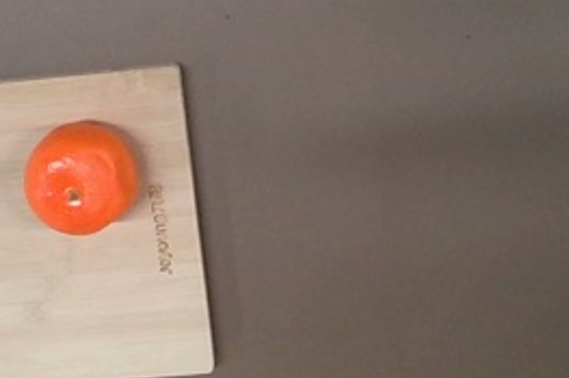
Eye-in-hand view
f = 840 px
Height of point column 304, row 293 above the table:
0 millimetres
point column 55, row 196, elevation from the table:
71 millimetres
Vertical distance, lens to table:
587 millimetres
